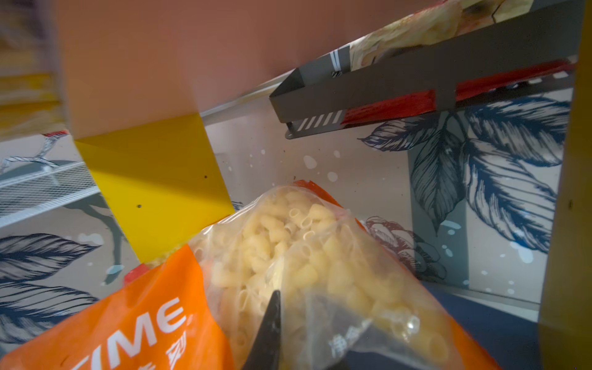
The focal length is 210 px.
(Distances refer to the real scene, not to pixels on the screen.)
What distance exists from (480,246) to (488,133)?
0.187m

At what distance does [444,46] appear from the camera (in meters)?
0.170

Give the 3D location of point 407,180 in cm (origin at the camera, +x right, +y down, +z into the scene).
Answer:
(21.3, -0.2, 39.2)

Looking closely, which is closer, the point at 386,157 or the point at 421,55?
the point at 421,55

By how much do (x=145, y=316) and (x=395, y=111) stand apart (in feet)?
0.846

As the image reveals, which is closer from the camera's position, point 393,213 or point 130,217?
point 130,217

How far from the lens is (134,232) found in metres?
0.368

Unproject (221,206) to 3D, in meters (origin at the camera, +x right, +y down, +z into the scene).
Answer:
(-0.171, 0.054, 0.484)

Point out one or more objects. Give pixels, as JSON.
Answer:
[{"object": "blue board", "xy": [487, 324]}]

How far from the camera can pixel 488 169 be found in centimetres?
32.6

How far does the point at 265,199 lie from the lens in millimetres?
153

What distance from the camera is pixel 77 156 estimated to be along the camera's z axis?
17.00 inches

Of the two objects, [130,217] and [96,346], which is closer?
[96,346]

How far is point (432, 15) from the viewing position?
186 millimetres

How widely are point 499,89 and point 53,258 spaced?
716 millimetres

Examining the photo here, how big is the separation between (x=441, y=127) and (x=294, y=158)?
0.291m

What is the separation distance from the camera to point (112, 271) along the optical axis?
473 mm

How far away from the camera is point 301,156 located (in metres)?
0.491
